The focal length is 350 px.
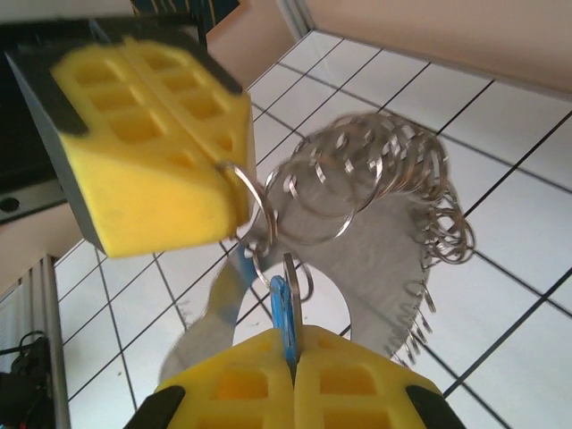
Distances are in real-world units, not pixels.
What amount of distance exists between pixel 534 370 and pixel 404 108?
34.2cm

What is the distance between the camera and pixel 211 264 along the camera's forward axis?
19.50 inches

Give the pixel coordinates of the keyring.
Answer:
(379, 170)

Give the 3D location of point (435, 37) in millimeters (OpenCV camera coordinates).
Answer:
(211, -254, 492)

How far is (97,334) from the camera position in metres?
0.53

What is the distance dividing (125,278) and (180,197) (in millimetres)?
550

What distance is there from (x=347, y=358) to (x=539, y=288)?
30.8cm

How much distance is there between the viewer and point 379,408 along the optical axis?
0.189 ft

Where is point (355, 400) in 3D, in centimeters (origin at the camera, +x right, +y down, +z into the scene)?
(1.2, 3.1, 5.9)

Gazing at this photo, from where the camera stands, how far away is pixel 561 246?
0.31 metres

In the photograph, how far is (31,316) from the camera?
0.63 m

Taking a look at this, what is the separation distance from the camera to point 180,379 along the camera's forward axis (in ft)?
0.22

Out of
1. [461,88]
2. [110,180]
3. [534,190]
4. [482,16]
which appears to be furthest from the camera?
[461,88]

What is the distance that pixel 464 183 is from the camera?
383mm

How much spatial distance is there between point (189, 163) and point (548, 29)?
45.2cm

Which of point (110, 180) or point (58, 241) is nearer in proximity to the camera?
point (110, 180)

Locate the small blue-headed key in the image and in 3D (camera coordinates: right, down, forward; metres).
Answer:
(281, 311), at (-0.001, 0.021, 0.080)

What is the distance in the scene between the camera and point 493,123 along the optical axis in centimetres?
40.5
